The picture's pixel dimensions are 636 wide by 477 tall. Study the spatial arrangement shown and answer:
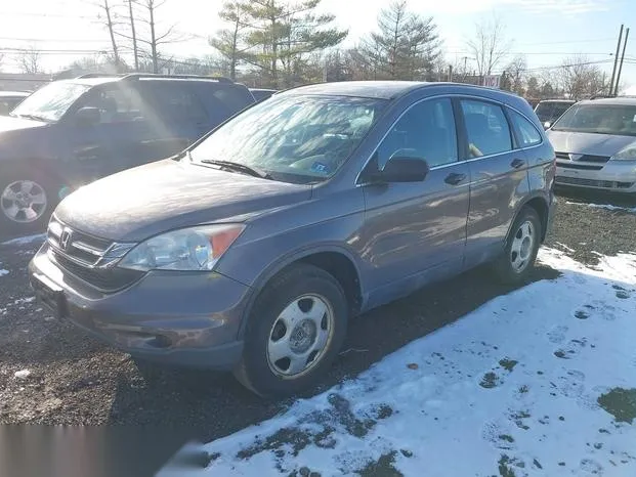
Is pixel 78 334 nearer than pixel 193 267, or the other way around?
pixel 193 267

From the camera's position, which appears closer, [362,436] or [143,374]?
[362,436]

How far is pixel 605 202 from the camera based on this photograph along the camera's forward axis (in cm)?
956

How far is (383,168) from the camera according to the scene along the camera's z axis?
11.4 feet

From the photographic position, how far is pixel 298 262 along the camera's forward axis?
3.17 metres

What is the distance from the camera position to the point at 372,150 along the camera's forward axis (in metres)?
3.53

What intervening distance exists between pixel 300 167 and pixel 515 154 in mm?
2314

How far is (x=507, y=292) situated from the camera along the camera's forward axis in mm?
5093

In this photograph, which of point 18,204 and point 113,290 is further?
point 18,204

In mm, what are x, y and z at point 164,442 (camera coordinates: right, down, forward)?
(-808, 1074, 2881)

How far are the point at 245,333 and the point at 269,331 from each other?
0.49 ft

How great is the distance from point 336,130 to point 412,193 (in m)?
0.68

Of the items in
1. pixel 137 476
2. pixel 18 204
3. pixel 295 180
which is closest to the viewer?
pixel 137 476

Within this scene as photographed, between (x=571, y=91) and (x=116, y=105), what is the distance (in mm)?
54074

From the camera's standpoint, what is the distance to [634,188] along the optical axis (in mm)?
9165

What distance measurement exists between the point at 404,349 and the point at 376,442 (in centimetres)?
113

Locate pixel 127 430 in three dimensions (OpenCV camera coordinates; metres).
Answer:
(-1.03, 1.04, 2.96)

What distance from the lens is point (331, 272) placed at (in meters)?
3.49

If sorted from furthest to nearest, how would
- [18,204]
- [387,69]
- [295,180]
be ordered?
[387,69] → [18,204] → [295,180]

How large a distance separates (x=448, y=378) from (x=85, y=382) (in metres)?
2.28

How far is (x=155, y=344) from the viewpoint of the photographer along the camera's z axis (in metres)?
2.78

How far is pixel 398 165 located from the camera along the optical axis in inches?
134

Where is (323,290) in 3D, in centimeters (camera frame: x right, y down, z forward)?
(3, 31, 324)
